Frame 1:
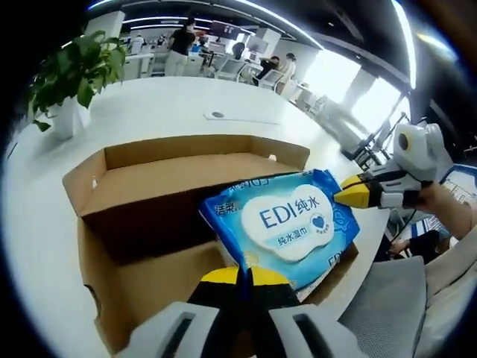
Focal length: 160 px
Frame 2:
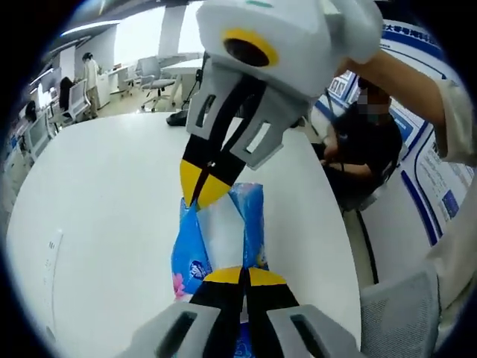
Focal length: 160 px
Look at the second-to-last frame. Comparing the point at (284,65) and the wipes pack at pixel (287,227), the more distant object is the point at (284,65).
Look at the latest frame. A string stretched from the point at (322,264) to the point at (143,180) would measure 35 centimeters.
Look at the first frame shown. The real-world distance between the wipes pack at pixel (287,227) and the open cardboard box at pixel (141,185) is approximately 16 centimeters.
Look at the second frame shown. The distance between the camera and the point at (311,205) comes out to 29 centimeters.
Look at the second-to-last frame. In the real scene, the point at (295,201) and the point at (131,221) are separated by 17 centimeters, point to point.
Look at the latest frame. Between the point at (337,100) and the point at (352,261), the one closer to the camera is the point at (352,261).
